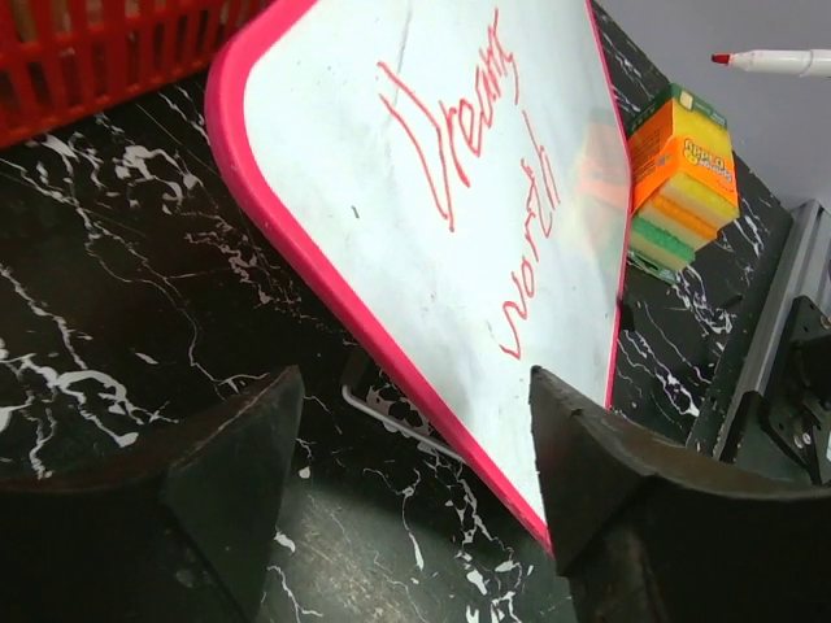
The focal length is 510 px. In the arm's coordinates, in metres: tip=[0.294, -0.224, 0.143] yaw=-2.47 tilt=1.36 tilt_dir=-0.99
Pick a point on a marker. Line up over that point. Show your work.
Marker: at (766, 61)
Where the gripper would land: (410, 381)
Error right in the picture ≈ 0.127 m
Error up in the picture ≈ 0.137 m
Picture right, in the arm's axes = (cos(yaw), sin(yaw)) = (cos(-2.47), sin(-2.47)) = (-0.783, -0.622)
Picture up, in the arm's axes = (-sin(yaw), cos(yaw)) = (0.622, -0.783)
Move = error right × picture right + error up × picture up = 0.127 × (-0.783, -0.622) + 0.137 × (0.622, -0.783) = (-0.014, -0.186) m
New position = tip + move = (0.294, -0.224) + (-0.014, -0.186) = (0.280, -0.410) m
Distance to move = √((-0.014)² + (-0.186)²) = 0.187 m
Lined up to begin with (within 0.02 m)? 0.187 ≥ 0.02, so no
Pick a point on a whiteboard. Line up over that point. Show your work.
Whiteboard: at (425, 149)
Where the gripper would land: (410, 381)
Error right in the picture ≈ -0.008 m (measured parallel to the ground, though from here the point appears right of the landing spot)
Error up in the picture ≈ 0.067 m
Picture right, in the arm's axes = (cos(yaw), sin(yaw)) = (cos(-2.47), sin(-2.47)) = (-0.783, -0.622)
Picture up, in the arm's axes = (-sin(yaw), cos(yaw)) = (0.622, -0.783)
Move = error right × picture right + error up × picture up = -0.008 × (-0.783, -0.622) + 0.067 × (0.622, -0.783) = (0.048, -0.047) m
New position = tip + move = (0.294, -0.224) + (0.048, -0.047) = (0.342, -0.271) m
Distance to move = √(0.048² + (-0.047)²) = 0.067 m
Lined up to begin with (within 0.02 m)? 0.067 ≥ 0.02, so no
